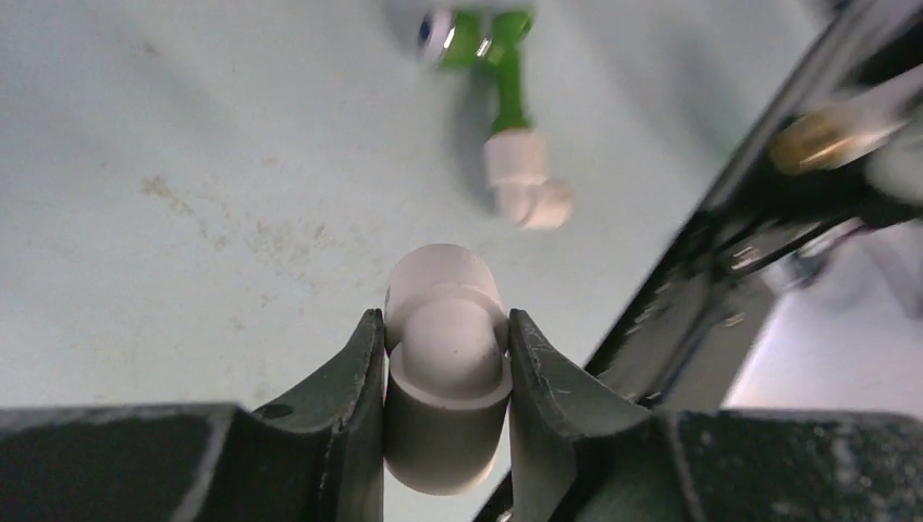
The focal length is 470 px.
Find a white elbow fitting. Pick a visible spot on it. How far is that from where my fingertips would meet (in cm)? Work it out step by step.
Where the fingertips would meet: pixel (457, 317), depth ≈ 14.9 cm
White elbow fitting: pixel (450, 381), depth ≈ 11.3 cm
Forward = object depth - fingertip depth = 11.3 - 14.9 = -3.6 cm
Right of the fingertips ≈ -0.1 cm
Down from the fingertips ≈ 1.1 cm
Distance = sqrt(forward^2 + right^2 + down^2) = sqrt((-3.6)^2 + (-0.1)^2 + 1.1^2) = 3.8 cm
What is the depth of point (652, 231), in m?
0.381
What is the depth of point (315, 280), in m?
0.267
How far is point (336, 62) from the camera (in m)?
0.281
